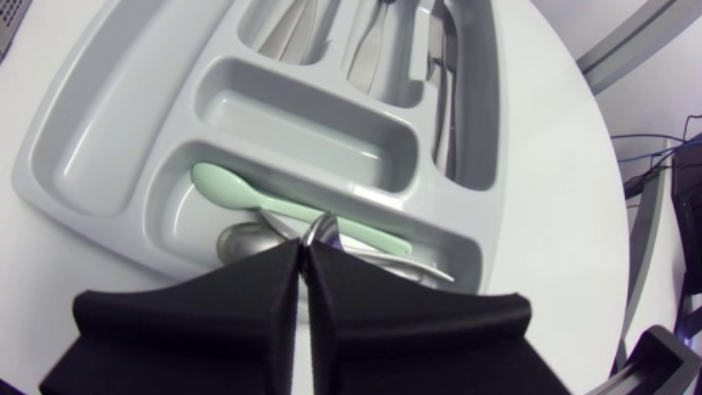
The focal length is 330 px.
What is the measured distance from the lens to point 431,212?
17.9cm

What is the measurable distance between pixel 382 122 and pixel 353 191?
47 mm

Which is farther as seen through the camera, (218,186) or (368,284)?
(218,186)

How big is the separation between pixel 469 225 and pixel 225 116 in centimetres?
16.0

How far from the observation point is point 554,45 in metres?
0.40

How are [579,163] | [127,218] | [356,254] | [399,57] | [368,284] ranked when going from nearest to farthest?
1. [368,284]
2. [127,218]
3. [356,254]
4. [399,57]
5. [579,163]

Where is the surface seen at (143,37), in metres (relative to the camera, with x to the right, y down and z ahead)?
(-0.147, -0.113, 0.178)

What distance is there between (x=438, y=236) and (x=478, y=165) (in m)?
0.06

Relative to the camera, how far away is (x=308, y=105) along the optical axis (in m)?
0.18

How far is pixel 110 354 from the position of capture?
3.4cm

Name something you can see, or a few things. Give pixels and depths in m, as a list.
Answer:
- silver spoon (240, 245): 0.166 m
- grey plastic drawer organizer (135, 93): 0.171 m

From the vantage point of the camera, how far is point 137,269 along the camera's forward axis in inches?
5.98

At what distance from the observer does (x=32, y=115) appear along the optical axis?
0.454 ft

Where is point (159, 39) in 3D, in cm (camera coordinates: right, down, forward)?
(-13.7, -11.3, 18.5)

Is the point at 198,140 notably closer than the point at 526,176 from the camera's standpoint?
Yes

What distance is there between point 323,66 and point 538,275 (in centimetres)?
25.0

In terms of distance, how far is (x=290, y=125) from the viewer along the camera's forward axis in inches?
7.58

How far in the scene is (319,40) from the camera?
0.23 m
